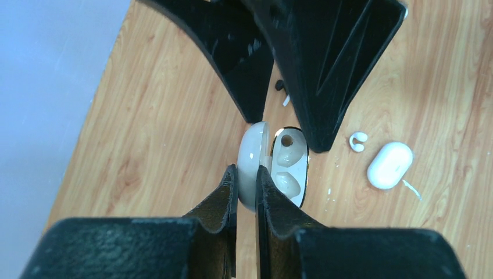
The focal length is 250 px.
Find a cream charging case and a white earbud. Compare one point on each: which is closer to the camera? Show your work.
Cream charging case: at (286, 162), depth ≈ 15.1 cm
White earbud: at (358, 136), depth ≈ 35.3 cm
Comparison: 15.1 < 35.3
Closer: cream charging case
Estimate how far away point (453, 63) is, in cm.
34.6
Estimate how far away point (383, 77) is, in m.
0.37
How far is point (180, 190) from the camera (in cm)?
42.5
